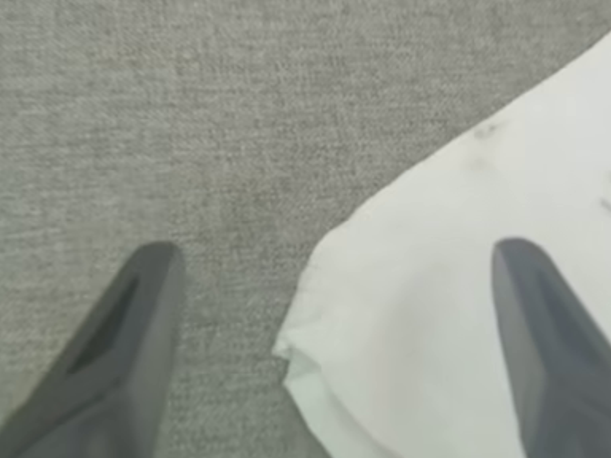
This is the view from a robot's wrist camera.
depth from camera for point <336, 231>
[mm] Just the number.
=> 155
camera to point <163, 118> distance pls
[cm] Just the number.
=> 15.9
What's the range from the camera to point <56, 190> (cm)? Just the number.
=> 15.2
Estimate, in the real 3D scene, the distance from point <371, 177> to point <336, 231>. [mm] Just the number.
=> 14
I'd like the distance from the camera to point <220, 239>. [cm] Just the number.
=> 15.3
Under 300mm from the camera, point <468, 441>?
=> yep
